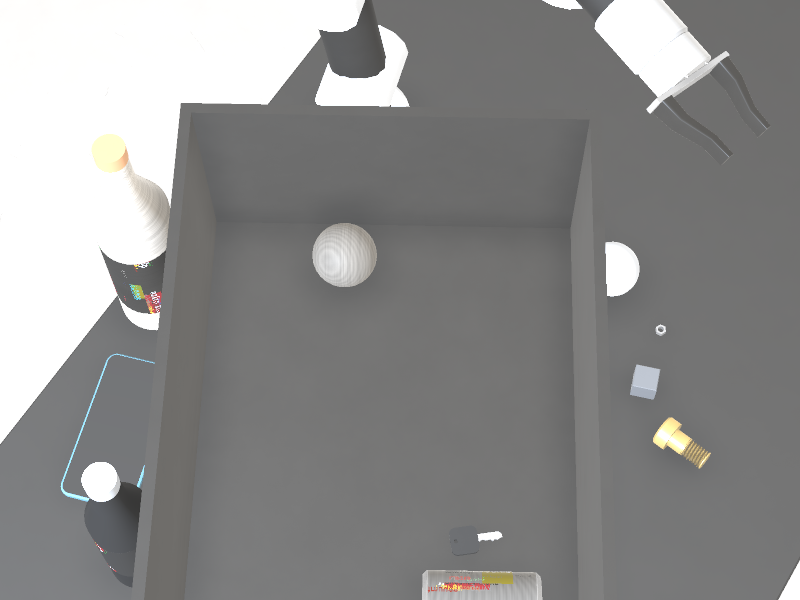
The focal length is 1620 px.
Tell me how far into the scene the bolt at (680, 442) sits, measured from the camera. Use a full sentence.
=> The camera sees the bolt at (680, 442) at a depth of 160 cm.
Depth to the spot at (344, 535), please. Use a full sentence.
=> The spot at (344, 535) appears at a camera distance of 158 cm.
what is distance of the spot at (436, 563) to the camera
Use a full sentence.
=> The depth of the spot at (436, 563) is 157 cm.
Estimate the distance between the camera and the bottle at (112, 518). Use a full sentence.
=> The estimated depth of the bottle at (112, 518) from the camera is 142 cm.
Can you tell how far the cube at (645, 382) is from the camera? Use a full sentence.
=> The distance from the camera to the cube at (645, 382) is 163 cm.
